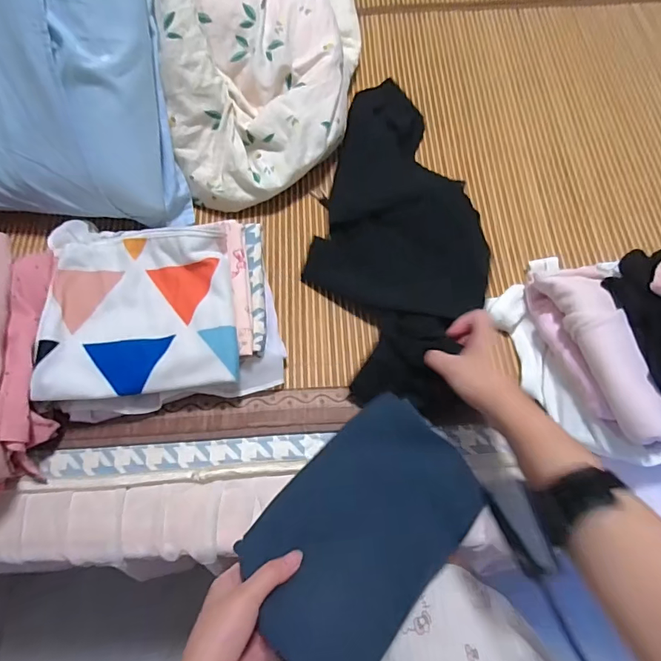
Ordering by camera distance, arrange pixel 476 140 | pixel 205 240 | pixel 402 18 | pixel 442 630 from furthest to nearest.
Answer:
pixel 402 18, pixel 476 140, pixel 205 240, pixel 442 630

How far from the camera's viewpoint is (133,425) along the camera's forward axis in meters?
0.510

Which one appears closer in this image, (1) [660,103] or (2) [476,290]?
(2) [476,290]

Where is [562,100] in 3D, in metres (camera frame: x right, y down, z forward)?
(0.391, -0.387, 0.757)

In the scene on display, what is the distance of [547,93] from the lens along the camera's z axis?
76.4cm

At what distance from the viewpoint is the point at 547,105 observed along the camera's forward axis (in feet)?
2.494

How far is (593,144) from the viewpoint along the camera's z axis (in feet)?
2.375

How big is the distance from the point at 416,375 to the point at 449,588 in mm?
213

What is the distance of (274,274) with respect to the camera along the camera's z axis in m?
0.604

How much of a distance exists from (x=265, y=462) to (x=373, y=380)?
0.151 metres

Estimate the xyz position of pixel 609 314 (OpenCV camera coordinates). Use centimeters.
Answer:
(29.6, -1.7, 47.7)

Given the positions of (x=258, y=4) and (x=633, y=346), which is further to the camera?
(x=258, y=4)

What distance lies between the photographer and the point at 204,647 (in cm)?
34.2

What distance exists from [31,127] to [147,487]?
0.444 m

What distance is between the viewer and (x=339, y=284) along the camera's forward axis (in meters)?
0.587

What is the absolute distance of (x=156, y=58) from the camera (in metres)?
0.562

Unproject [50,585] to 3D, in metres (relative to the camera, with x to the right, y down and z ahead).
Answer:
(-0.553, 0.504, 0.875)

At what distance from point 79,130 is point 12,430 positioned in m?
0.345

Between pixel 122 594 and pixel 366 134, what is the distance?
974 mm

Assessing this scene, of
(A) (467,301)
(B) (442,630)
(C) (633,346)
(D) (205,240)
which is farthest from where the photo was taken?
(A) (467,301)

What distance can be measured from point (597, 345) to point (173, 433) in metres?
0.466

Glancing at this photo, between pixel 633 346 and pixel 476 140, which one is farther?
pixel 476 140

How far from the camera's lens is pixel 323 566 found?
1.336ft
